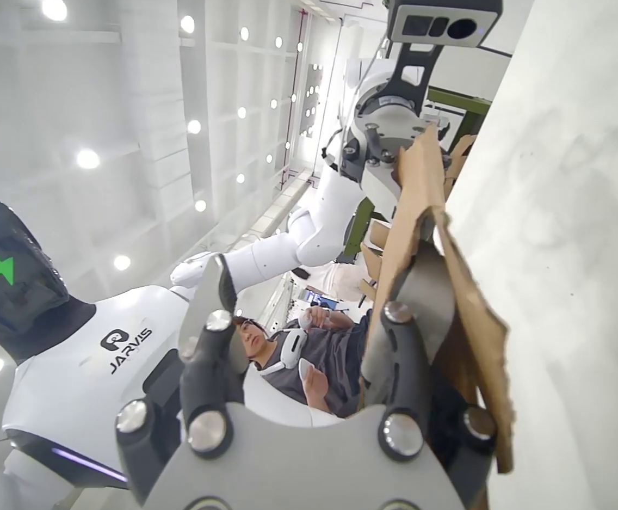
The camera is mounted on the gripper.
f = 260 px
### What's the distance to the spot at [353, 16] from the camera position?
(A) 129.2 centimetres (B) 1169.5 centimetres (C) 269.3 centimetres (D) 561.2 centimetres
D

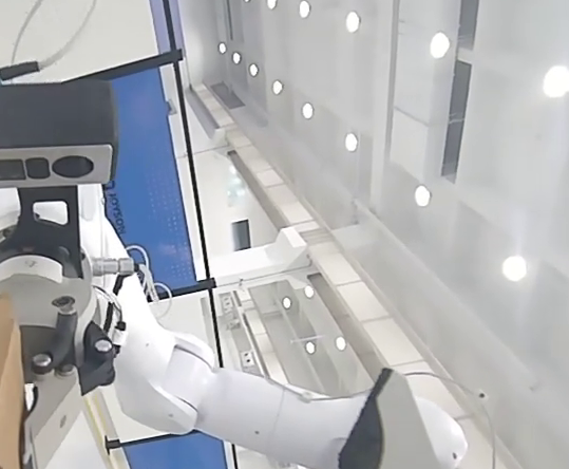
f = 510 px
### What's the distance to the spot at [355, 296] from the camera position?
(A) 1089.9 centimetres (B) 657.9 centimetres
B

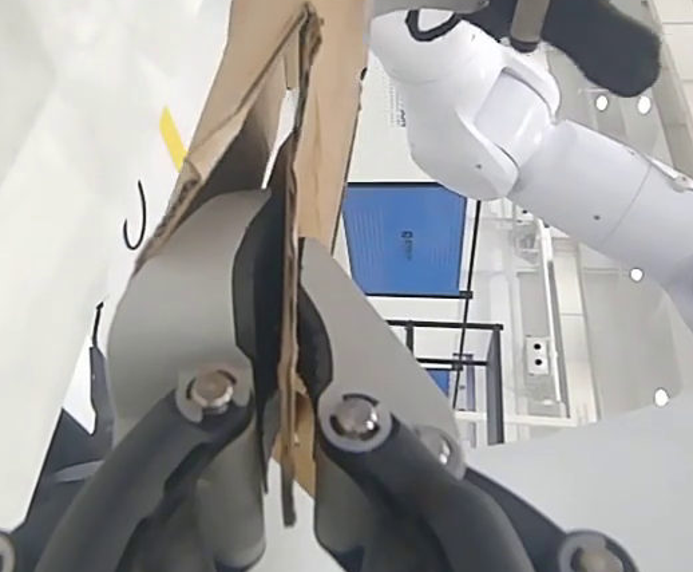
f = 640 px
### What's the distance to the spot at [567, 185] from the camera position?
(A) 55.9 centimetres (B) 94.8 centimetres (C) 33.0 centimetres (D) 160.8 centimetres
A

